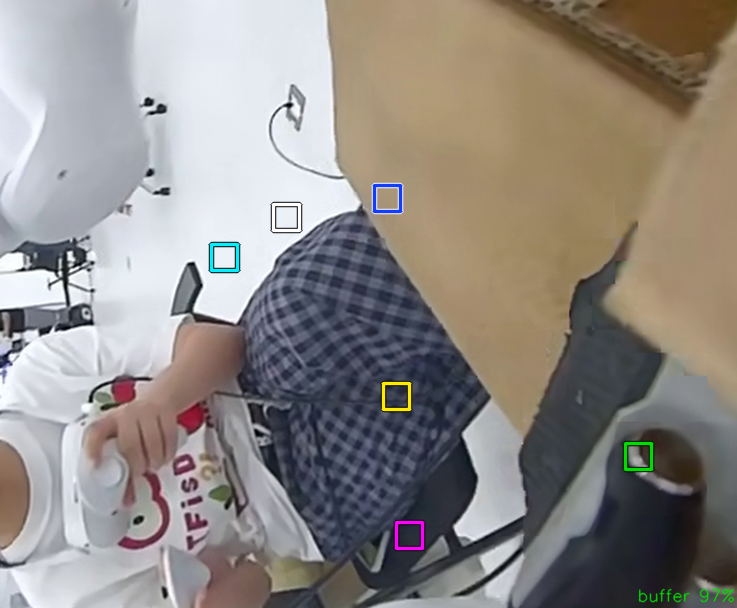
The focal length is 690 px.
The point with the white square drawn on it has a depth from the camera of two hundred twenty-six centimetres.
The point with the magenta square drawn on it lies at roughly ninety-four centimetres from the camera.
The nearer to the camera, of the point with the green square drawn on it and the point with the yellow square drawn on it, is the point with the green square drawn on it.
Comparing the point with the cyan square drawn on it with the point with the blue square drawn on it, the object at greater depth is the point with the cyan square drawn on it.
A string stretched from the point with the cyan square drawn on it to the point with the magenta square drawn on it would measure two hundred ten centimetres.
